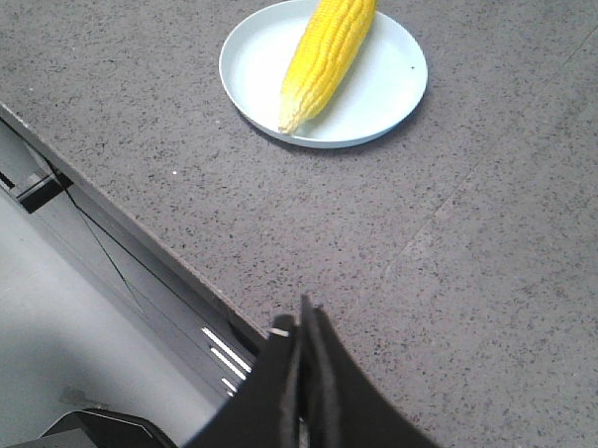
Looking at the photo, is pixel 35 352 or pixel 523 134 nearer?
pixel 523 134

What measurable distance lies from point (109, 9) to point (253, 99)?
7.69 inches

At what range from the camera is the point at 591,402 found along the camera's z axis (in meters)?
0.310

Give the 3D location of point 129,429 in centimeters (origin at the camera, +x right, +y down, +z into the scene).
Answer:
(-38.1, 46.1, 110.5)

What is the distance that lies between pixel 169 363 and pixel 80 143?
913 mm

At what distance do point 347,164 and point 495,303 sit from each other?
153mm

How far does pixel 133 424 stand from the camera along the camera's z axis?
111.9 cm

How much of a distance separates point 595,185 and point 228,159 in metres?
0.298

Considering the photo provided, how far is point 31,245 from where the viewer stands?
1.350 metres

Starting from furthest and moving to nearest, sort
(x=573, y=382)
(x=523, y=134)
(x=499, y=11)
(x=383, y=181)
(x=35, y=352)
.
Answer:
1. (x=35, y=352)
2. (x=499, y=11)
3. (x=523, y=134)
4. (x=383, y=181)
5. (x=573, y=382)

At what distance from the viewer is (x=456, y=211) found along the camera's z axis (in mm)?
381

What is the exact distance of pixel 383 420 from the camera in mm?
71

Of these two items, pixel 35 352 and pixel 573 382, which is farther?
pixel 35 352

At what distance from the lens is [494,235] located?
37.1cm

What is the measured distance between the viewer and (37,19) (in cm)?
47.6

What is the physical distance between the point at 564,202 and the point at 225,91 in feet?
0.977

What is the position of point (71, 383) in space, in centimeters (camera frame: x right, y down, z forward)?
(-53.8, 37.7, 116.5)

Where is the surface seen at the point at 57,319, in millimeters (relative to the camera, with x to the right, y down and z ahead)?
(-612, 244, 1246)

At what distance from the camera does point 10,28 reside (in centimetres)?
46.8

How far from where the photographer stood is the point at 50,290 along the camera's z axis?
1.287 m

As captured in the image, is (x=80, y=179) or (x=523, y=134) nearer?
(x=80, y=179)

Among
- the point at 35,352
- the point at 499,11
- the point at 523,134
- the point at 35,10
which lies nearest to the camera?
the point at 523,134

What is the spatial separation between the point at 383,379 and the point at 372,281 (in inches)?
2.65
